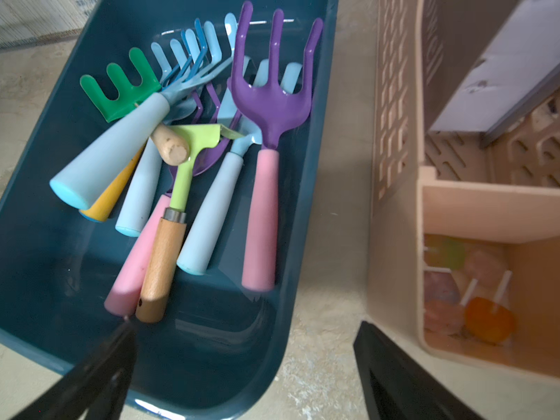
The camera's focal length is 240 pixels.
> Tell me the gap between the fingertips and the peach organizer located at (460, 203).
I estimate 11.5 centimetres.
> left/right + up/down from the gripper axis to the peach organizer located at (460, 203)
Shift 10.0 centimetres right and 4.0 centimetres up.
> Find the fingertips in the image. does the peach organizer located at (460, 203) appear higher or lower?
In the image, the peach organizer located at (460, 203) appears higher than the fingertips.
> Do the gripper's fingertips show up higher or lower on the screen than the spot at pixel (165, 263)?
The gripper's fingertips are lower in the photo.
